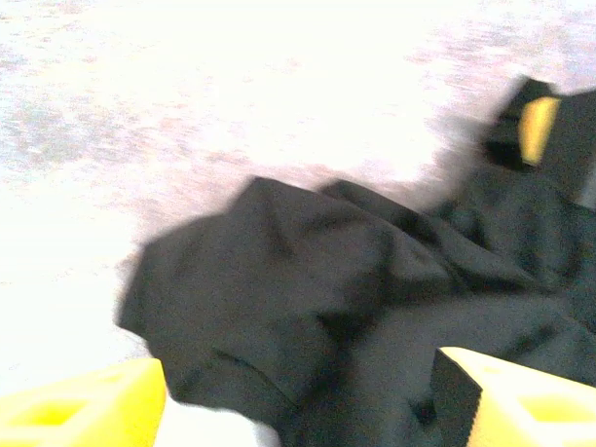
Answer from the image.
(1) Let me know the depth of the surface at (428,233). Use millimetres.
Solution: 222 millimetres
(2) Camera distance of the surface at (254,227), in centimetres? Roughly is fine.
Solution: 18 centimetres
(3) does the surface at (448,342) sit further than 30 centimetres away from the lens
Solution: no
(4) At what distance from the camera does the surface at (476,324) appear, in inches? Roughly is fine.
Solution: 7 inches
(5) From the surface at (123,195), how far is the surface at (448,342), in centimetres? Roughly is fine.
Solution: 18 centimetres
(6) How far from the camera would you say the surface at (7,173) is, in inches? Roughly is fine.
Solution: 7 inches
